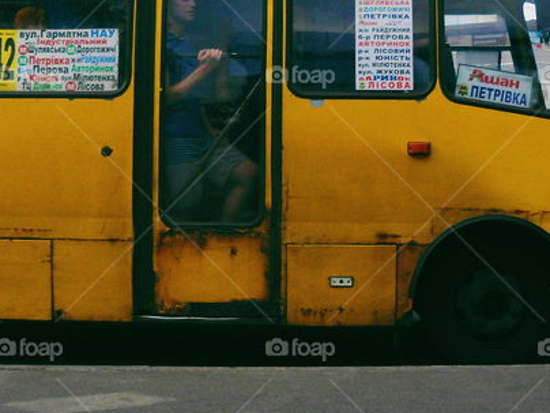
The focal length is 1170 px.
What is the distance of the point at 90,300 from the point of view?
7.82 metres

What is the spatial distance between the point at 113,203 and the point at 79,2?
4.57 ft

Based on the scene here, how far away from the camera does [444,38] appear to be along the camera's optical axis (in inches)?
301

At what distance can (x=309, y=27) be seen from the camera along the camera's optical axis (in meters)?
7.70

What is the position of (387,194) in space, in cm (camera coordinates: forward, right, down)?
(760, 73, -8)

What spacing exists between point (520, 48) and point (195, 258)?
255 cm

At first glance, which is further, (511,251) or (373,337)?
(373,337)

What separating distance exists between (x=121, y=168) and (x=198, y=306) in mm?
1045

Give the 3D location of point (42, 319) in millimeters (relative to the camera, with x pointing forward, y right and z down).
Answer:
(7875, -1562, 758)

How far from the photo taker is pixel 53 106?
7.84 meters

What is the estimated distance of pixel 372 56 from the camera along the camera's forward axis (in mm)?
7662

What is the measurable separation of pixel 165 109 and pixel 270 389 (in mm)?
2121

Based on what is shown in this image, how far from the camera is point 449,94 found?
7.61 meters

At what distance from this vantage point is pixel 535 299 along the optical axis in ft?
25.2

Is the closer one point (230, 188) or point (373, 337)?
point (230, 188)

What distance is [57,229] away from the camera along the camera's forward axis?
783 cm

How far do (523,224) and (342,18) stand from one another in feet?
5.89

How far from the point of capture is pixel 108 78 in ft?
25.6

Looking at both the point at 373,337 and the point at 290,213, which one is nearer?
the point at 290,213

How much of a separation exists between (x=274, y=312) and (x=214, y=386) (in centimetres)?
105

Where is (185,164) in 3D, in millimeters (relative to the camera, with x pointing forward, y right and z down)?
(7756, -594, -282)
